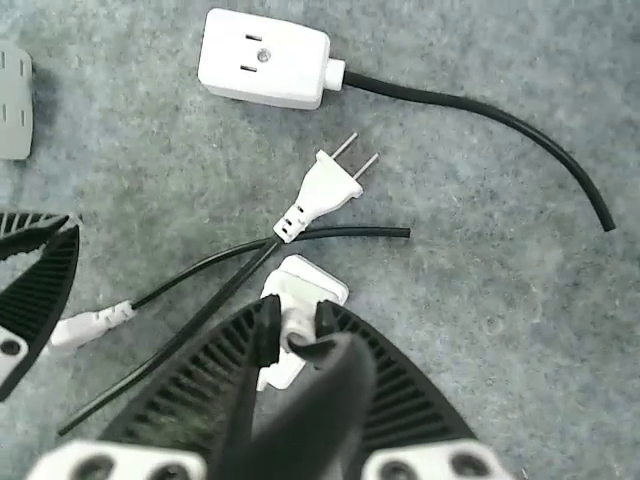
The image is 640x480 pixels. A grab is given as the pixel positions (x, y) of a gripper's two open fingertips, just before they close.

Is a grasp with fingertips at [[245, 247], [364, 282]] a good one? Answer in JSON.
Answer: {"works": false, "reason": "slips"}

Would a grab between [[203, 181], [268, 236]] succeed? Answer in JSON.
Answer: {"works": false, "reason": "finger_hits_object"}

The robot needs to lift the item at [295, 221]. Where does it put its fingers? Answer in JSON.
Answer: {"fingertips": [[279, 171], [348, 237]]}

